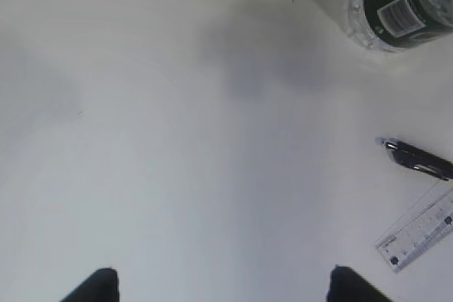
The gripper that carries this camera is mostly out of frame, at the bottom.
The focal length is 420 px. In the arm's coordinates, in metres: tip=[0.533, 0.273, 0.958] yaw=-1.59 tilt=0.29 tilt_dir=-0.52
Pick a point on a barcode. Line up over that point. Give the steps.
Barcode: pixel (399, 18)
Going straight down, the gripper lands at: (184, 201)
Error right in the image ≈ 0.121 m
Error up in the image ≈ 0.114 m
Image right, in the arm's axes = (cos(yaw), sin(yaw)) = (cos(-1.59), sin(-1.59)) = (-0.019, -1.000)
Image up, in the arm's axes = (-sin(yaw), cos(yaw)) = (1.000, -0.019)
Move = error right × image right + error up × image up = 0.121 × (-0.019, -1.000) + 0.114 × (1.000, -0.019) = (0.112, -0.123) m
New position = tip + move = (0.533, 0.273) + (0.112, -0.123) = (0.645, 0.150) m
Length of the move = √(0.112² + (-0.123)²) = 0.166 m
Lined up to begin with (within 0.02 m)? 0.166 ≥ 0.02, so no
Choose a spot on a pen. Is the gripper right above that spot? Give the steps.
Pen: pixel (408, 156)
Going straight down, the gripper lands at: (184, 201)
Error right in the image ≈ 0.164 m
Error up in the image ≈ 0.032 m
Image right, in the arm's axes = (cos(yaw), sin(yaw)) = (cos(-1.59), sin(-1.59)) = (-0.019, -1.000)
Image up, in the arm's axes = (-sin(yaw), cos(yaw)) = (1.000, -0.019)
Move = error right × image right + error up × image up = 0.164 × (-0.019, -1.000) + 0.032 × (1.000, -0.019) = (0.029, -0.165) m
New position = tip + move = (0.533, 0.273) + (0.029, -0.165) = (0.562, 0.108) m
Length of the move = √(0.029² + (-0.165)²) = 0.168 m
Lined up (within 0.02 m)? 0.168 ≥ 0.02, so no
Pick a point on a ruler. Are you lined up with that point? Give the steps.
Ruler: pixel (400, 247)
Going straight down, the gripper lands at: (184, 201)
Error right in the image ≈ 0.166 m
Error up in the image ≈ -0.037 m
Image right, in the arm's axes = (cos(yaw), sin(yaw)) = (cos(-1.59), sin(-1.59)) = (-0.019, -1.000)
Image up, in the arm's axes = (-sin(yaw), cos(yaw)) = (1.000, -0.019)
Move = error right × image right + error up × image up = 0.166 × (-0.019, -1.000) + (-0.037) × (1.000, -0.019) = (-0.040, -0.165) m
New position = tip + move = (0.533, 0.273) + (-0.040, -0.165) = (0.493, 0.108) m
Length of the move = √((-0.040)² + (-0.165)²) = 0.170 m
Lined up (within 0.02 m)? 0.170 ≥ 0.02, so no
